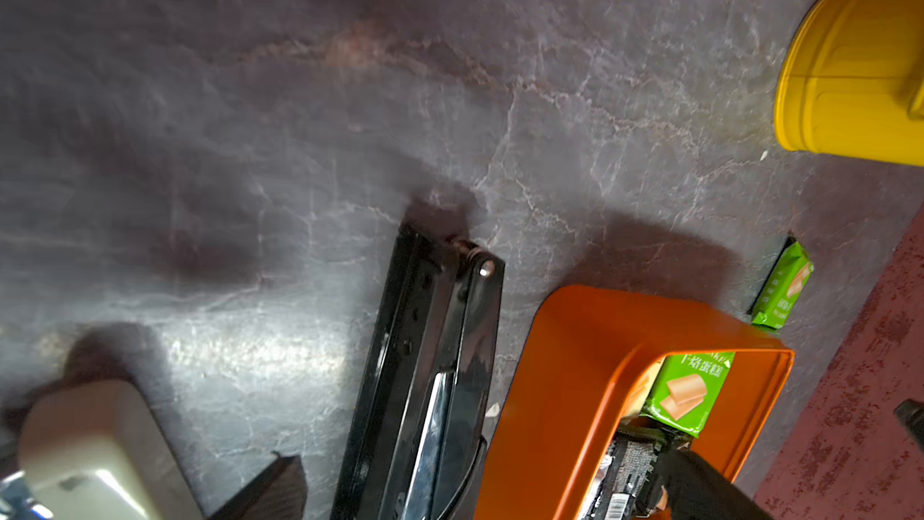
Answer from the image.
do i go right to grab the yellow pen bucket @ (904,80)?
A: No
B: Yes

B

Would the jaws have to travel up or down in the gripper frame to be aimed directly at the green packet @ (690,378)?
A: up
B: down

B

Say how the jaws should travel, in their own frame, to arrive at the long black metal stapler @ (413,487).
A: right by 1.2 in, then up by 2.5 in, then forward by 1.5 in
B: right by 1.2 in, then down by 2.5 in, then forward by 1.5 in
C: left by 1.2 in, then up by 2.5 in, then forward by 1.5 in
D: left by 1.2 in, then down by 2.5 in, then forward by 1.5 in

D

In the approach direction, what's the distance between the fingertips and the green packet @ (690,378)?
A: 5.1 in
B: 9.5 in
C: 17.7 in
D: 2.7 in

A

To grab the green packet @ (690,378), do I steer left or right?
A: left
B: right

B

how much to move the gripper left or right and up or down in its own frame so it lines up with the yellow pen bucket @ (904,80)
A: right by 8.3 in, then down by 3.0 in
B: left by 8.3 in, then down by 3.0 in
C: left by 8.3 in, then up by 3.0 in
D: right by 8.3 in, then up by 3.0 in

D

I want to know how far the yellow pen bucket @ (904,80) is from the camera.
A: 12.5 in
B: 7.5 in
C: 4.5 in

B

